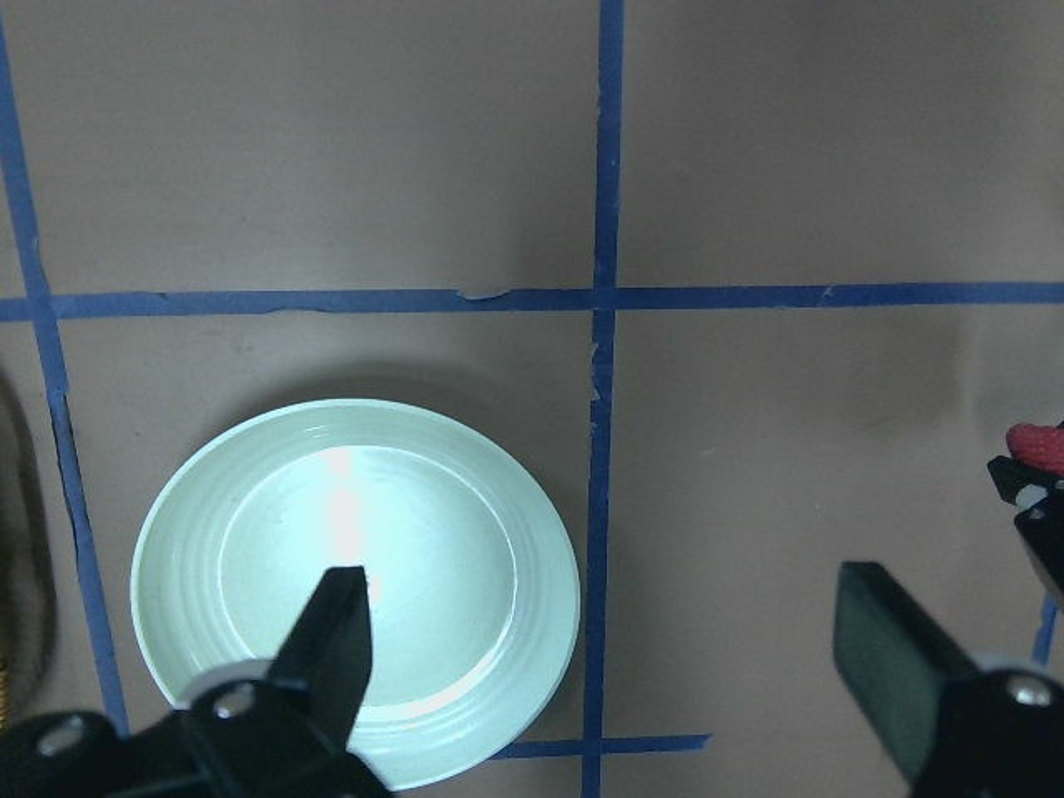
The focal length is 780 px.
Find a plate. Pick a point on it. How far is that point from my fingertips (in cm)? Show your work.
Where the fingertips would meet: at (600, 585), depth ≈ 15.9 cm
Plate: at (393, 489), depth ≈ 35.2 cm
Ahead = object depth - fingertip depth = 35.2 - 15.9 = 19.3 cm
Right of the fingertips ≈ -8.0 cm
Down from the fingertips ≈ 0.3 cm
Straight-line distance = sqrt(ahead^2 + right^2 + down^2) = sqrt(19.3^2 + (-8.0)^2 + 0.3^2) = 20.9 cm
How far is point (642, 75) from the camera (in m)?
0.315
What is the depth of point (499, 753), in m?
0.405
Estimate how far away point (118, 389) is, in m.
0.338
